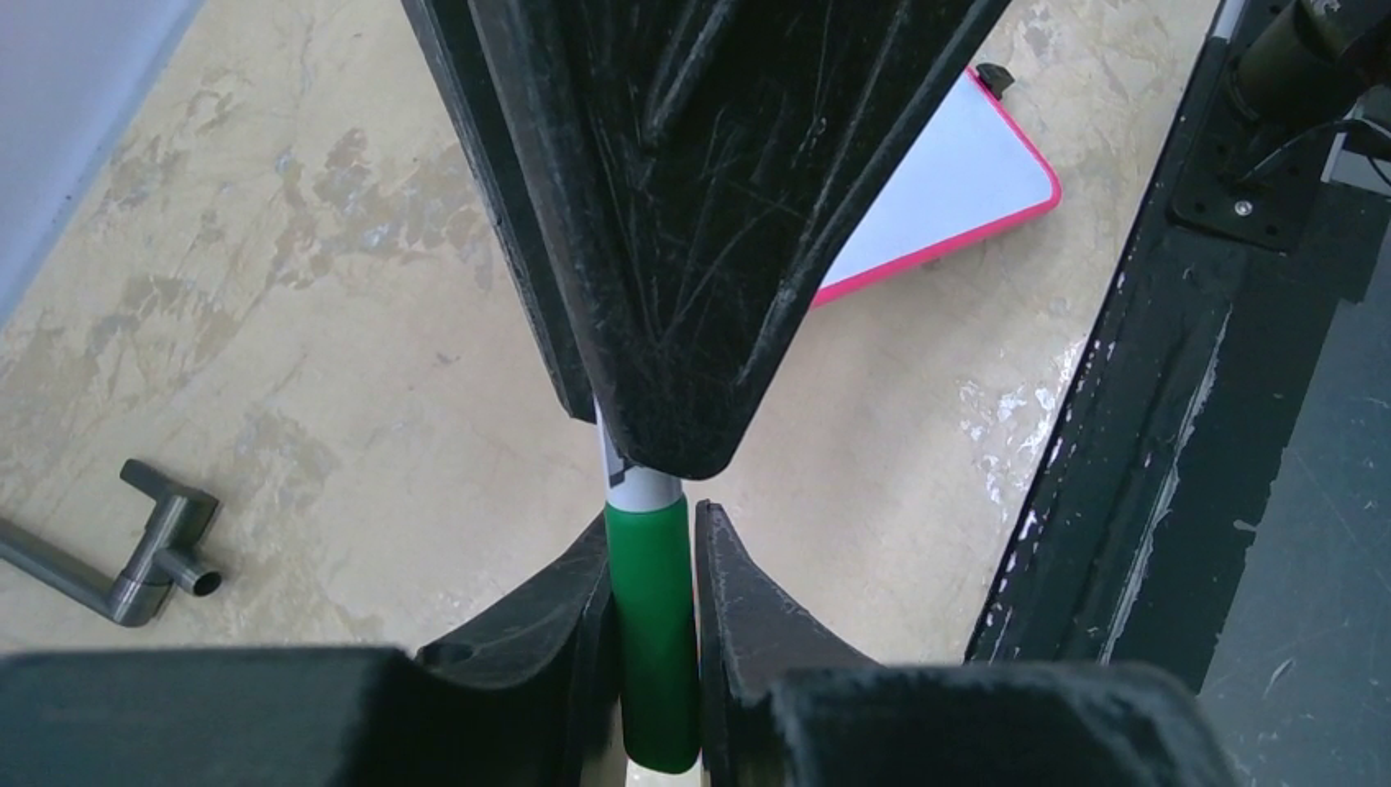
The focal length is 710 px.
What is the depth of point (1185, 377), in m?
0.402
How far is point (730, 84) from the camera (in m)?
0.068
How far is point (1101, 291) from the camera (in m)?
0.424
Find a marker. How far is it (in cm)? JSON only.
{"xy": [652, 656], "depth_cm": 10.1}
